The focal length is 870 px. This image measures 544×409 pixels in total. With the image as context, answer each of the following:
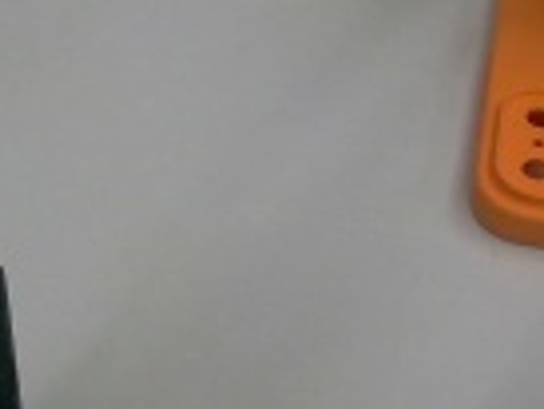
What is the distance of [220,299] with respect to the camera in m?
0.214

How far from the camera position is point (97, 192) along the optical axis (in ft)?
0.783

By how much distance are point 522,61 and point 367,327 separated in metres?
0.099

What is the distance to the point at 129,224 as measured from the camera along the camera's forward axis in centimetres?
23.1

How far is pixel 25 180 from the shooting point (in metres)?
0.242

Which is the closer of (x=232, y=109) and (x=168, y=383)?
(x=168, y=383)

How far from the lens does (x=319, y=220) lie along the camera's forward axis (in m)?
0.230

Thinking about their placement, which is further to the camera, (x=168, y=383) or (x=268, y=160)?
(x=268, y=160)

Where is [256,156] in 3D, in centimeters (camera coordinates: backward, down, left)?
(-24.6, -1.3, 0.4)

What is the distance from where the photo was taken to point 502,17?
266 mm

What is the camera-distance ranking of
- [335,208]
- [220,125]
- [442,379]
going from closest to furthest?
[442,379] < [335,208] < [220,125]

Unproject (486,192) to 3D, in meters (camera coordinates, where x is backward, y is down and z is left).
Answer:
(-0.220, -0.003, -0.056)

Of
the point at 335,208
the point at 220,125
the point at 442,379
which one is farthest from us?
the point at 220,125

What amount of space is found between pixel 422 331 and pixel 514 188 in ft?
0.146

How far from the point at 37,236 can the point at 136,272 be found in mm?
29

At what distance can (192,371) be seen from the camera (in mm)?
201

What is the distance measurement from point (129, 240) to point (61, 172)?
0.105ft

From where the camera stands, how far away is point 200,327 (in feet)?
0.686

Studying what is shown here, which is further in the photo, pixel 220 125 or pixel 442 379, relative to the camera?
pixel 220 125

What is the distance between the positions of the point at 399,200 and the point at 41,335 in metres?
0.098

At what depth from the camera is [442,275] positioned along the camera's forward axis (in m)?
0.217

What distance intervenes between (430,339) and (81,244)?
0.092m

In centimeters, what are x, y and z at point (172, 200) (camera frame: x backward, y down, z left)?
(-23.6, -0.1, 2.6)
